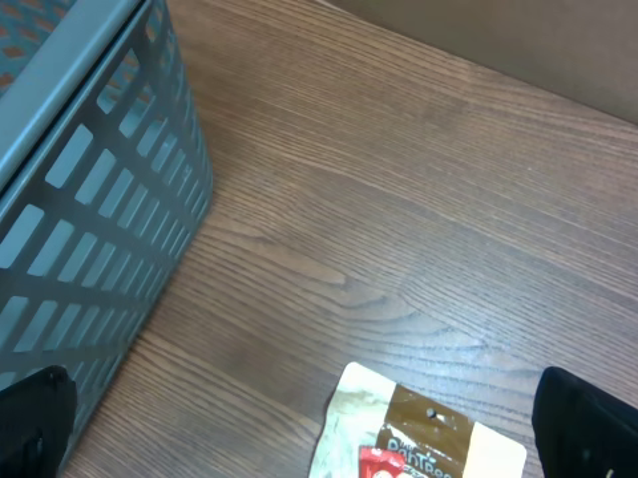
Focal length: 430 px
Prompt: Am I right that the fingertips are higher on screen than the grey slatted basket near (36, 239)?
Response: no

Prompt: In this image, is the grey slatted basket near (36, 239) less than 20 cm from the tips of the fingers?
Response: yes

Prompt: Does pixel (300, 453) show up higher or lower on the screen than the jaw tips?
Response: lower

